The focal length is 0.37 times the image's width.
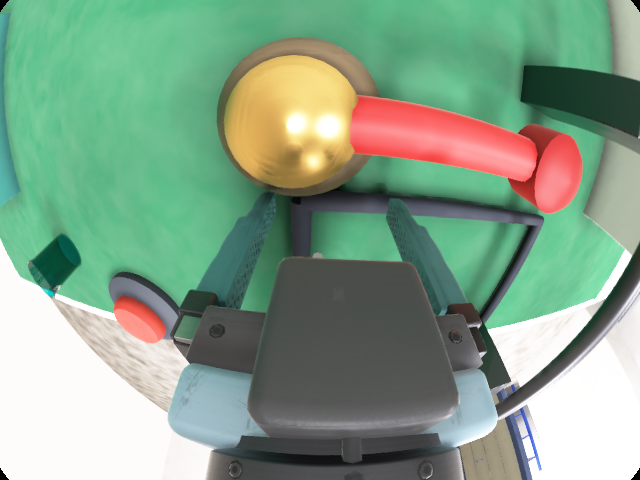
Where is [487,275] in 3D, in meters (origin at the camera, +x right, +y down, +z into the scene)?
(0.222, 0.047, 0.258)

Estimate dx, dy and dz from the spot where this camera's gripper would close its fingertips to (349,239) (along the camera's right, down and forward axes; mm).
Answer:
(20, 24, 59)

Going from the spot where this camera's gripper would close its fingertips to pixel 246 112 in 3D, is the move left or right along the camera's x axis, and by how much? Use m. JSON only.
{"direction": "left", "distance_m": 0.037}

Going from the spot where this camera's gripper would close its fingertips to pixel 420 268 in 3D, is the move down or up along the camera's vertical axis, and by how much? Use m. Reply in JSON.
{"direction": "down", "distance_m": 0.038}

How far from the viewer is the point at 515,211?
0.195m

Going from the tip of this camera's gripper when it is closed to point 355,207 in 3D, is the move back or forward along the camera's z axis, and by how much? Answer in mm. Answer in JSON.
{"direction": "forward", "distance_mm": 21}

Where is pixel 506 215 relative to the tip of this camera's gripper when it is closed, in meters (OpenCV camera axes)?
(0.183, 0.000, 0.024)

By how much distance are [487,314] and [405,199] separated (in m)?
0.252

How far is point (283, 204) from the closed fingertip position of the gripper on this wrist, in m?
0.056

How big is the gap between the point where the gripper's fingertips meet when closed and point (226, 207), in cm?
10.3

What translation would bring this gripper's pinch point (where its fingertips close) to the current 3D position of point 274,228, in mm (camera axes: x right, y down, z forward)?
(-51, 14, 52)

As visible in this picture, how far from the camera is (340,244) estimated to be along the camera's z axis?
22.9 centimetres

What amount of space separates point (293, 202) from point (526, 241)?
281 mm

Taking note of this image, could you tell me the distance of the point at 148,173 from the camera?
18.2 centimetres

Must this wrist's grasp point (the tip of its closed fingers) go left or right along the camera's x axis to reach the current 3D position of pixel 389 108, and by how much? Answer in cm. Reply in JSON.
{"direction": "right", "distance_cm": 2.0}

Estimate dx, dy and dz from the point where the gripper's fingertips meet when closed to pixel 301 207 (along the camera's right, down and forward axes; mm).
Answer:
(-23, -1, 21)

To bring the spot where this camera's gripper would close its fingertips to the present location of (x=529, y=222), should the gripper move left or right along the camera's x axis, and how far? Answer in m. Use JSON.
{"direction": "right", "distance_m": 0.227}

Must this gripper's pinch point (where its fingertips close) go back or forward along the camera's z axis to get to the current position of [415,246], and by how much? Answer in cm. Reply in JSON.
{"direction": "back", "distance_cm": 5.4}

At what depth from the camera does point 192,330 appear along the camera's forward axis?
0.065 metres
